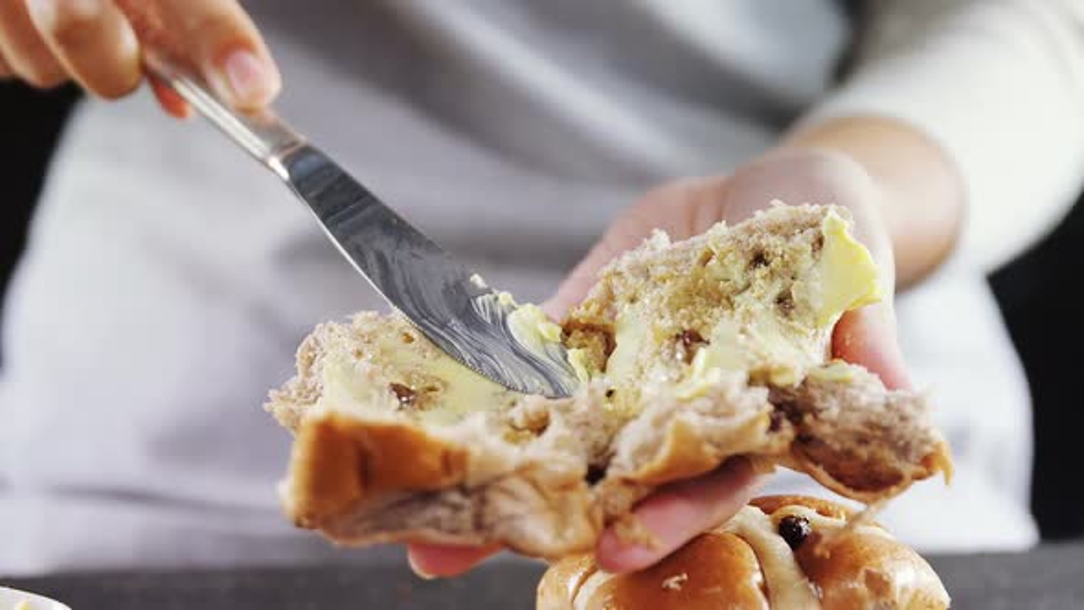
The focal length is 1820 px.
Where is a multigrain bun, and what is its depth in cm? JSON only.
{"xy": [627, 416], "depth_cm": 33.0}
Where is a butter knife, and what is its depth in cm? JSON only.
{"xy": [388, 248], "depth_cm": 37.3}
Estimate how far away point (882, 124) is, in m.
0.52
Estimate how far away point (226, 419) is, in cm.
52.0
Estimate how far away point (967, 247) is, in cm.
52.7
